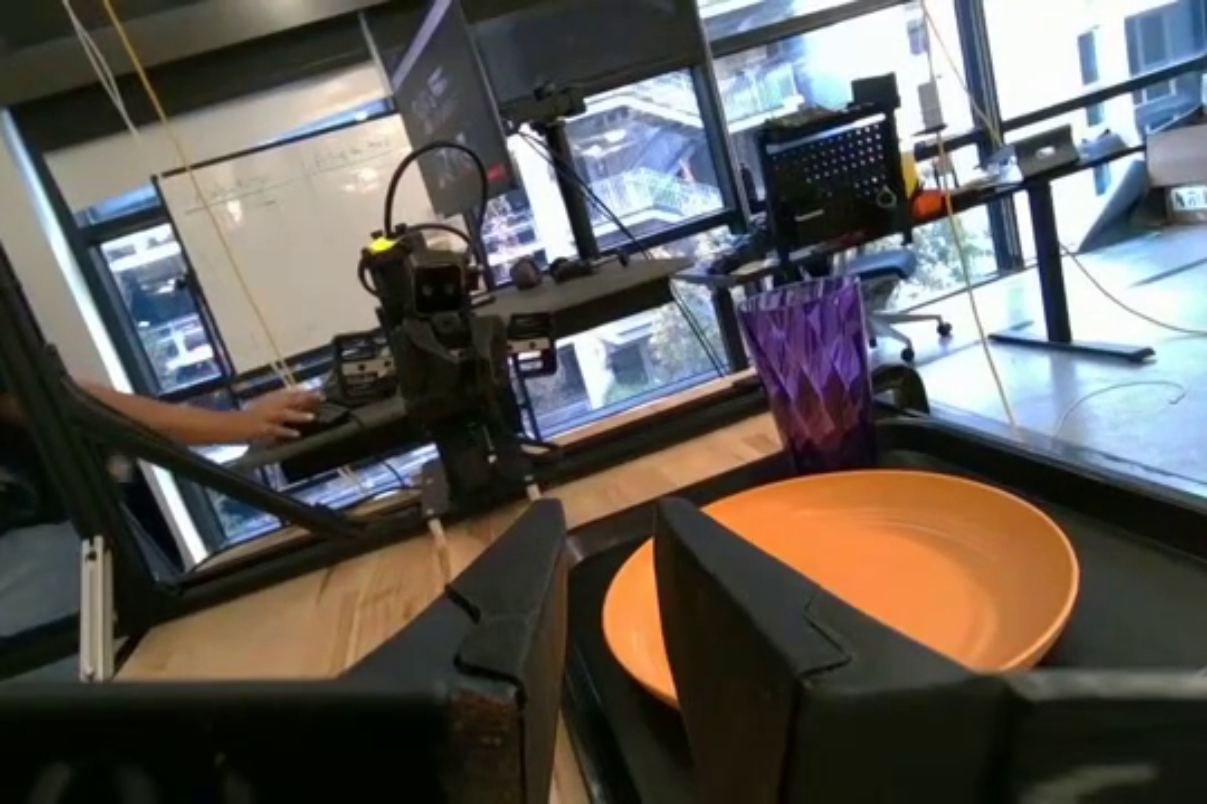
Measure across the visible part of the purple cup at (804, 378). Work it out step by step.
Actual size: about 7.7 cm
Edges: (765, 385), (869, 369)
Size in pixels = sqrt((869 - 765)^2 + (385 - 369)^2) = 105 px
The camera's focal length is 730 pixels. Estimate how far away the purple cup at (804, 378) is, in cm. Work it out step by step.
Distance = focal length * actual size / size in pixels = 730 * 7.7 / 105 = 53.5 cm
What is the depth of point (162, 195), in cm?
307.7
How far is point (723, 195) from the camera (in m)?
3.908
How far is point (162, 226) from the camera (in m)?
3.485
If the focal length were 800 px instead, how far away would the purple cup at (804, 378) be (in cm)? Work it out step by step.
Distance = focal length * actual size / size in pixels = 800 * 7.7 / 105 = 58.7 cm
